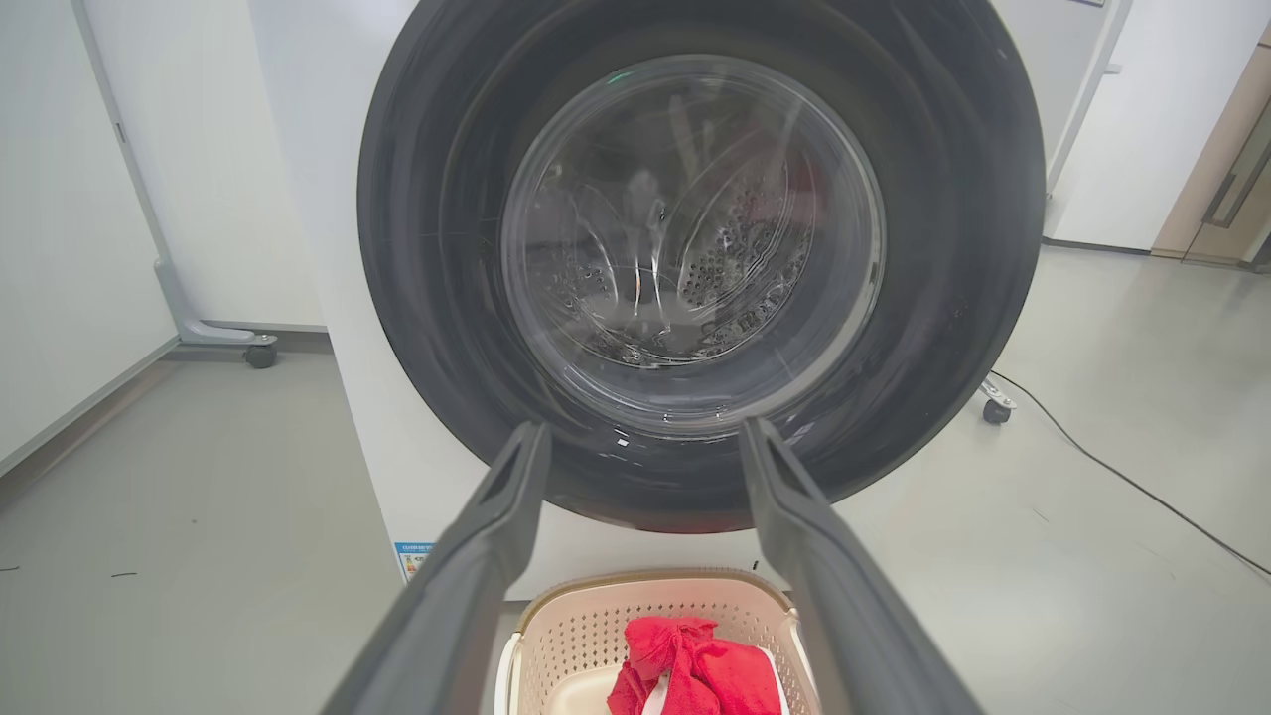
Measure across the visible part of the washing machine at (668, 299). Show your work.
True span ≈ 51.2 cm
Endpoints: (323, 299), (1024, 299)
Span in the image = 1024 - 323 = 701 px
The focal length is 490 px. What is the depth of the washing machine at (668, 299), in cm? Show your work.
Depth = focal length * true span / span in the image = 490 * 51.2 / 701 = 35.8 cm
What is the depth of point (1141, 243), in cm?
270.8
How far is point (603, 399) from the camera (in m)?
0.44
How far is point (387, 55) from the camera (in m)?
0.29
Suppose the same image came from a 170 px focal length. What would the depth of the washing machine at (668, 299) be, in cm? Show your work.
Depth = focal length * true span / span in the image = 170 * 51.2 / 701 = 12.4 cm
